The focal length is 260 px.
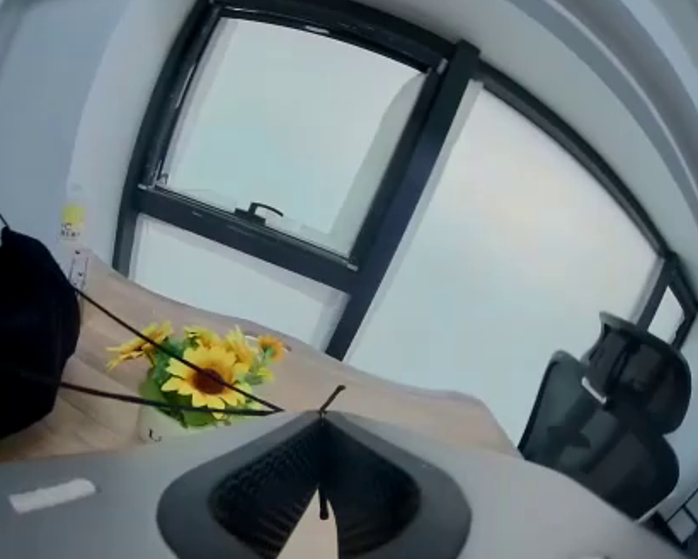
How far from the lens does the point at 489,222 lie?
0.900 m

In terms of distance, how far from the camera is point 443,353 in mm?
1032

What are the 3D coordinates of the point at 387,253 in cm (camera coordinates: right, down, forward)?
(12.4, -8.5, 82.7)

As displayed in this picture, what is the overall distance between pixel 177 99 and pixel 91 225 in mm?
526

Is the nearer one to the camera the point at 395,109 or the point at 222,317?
the point at 222,317

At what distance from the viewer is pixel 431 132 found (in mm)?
729

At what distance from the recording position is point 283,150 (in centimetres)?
81.6

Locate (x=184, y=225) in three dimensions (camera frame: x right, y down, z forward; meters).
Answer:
(-0.580, -0.195, 0.796)

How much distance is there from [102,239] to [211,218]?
41.6cm

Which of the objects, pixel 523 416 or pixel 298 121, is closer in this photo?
pixel 298 121

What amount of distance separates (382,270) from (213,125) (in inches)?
31.21

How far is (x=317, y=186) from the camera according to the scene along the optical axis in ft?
2.819

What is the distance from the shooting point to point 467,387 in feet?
3.600

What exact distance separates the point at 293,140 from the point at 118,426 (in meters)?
0.896

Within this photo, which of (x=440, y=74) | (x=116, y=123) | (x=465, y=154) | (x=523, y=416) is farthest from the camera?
(x=523, y=416)

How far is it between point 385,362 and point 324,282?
427 mm

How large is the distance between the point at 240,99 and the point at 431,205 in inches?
30.27

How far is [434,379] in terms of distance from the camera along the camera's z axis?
106.6 centimetres

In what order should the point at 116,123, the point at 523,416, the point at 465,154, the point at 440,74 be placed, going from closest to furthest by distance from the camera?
1. the point at 116,123
2. the point at 440,74
3. the point at 465,154
4. the point at 523,416

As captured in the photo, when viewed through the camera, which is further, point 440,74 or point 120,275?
point 440,74

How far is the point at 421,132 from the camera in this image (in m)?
0.743

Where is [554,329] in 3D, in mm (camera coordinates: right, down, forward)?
(983, 232, 1055)

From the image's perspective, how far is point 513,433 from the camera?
1.230 metres
